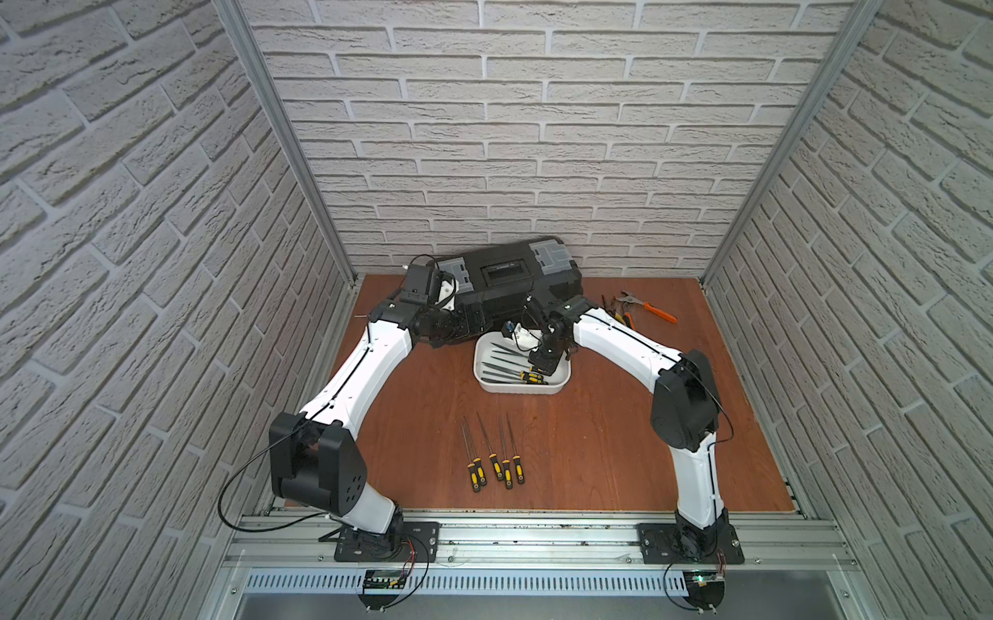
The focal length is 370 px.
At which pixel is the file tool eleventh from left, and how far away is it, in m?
(529, 380), 0.970 m
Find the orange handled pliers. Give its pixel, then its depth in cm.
(626, 299), 116.6 cm
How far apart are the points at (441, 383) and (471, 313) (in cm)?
31.9
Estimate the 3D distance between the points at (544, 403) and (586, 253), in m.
0.511
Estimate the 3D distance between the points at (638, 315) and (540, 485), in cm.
58.4
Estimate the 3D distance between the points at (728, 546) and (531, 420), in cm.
46.9
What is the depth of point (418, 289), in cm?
64.9
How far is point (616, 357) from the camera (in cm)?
61.0
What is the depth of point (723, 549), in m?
0.747
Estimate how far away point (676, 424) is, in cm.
52.7
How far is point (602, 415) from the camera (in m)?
0.937
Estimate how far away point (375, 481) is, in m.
0.830
